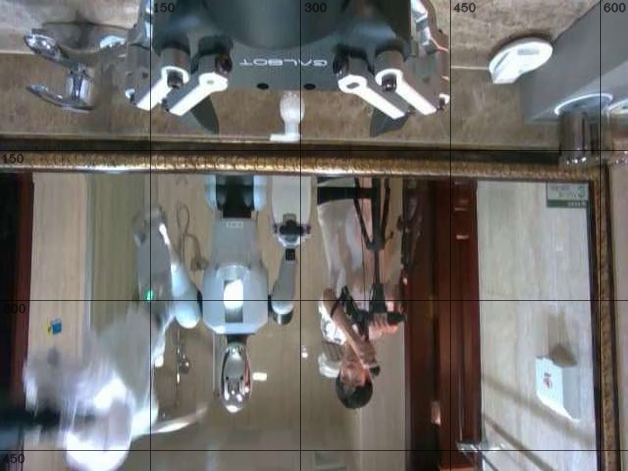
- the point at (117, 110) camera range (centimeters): 51.8
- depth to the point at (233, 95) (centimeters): 53.3
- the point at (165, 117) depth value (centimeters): 52.4
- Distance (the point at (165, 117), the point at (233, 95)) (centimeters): 11.4
